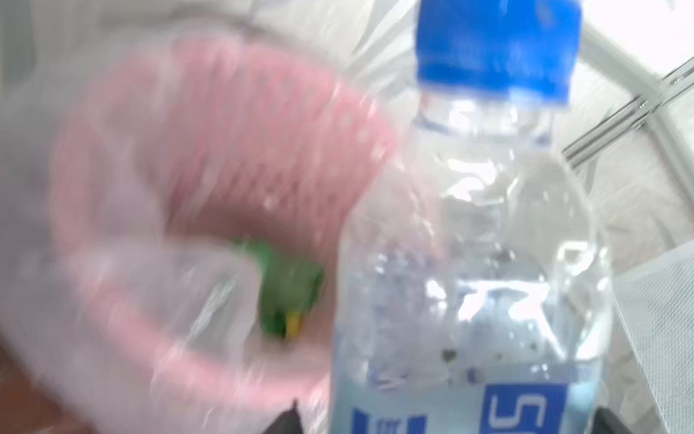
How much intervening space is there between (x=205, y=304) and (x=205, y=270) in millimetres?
18

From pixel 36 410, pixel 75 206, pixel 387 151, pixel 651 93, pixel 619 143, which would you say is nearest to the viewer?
pixel 75 206

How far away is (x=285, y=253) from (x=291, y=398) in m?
0.246

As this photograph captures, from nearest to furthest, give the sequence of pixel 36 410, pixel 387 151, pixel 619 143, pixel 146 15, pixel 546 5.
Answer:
pixel 546 5 < pixel 387 151 < pixel 36 410 < pixel 146 15 < pixel 619 143

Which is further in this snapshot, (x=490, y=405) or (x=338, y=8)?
(x=338, y=8)

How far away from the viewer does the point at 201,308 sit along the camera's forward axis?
0.841 ft

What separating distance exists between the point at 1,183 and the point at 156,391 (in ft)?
0.400

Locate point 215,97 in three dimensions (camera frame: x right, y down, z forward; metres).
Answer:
(-0.106, -0.096, 0.392)

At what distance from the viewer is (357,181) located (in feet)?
1.415

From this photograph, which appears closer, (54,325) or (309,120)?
(54,325)

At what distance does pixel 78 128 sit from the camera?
26.9cm

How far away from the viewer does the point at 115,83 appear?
0.964 feet

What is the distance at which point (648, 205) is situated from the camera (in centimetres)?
64.3

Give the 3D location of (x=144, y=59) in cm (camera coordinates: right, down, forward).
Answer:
(-12.9, -9.9, 31.5)

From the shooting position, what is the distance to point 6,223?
0.257 metres

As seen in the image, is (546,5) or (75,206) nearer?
(546,5)

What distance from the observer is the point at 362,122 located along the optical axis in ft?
1.329

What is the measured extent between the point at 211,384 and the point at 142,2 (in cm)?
37.1

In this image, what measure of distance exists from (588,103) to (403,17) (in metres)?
0.388

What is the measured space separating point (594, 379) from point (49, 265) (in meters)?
0.257

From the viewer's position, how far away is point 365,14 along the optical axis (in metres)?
0.480

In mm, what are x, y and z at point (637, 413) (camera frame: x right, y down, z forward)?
(498, 320, 644)

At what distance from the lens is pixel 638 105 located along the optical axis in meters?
0.636
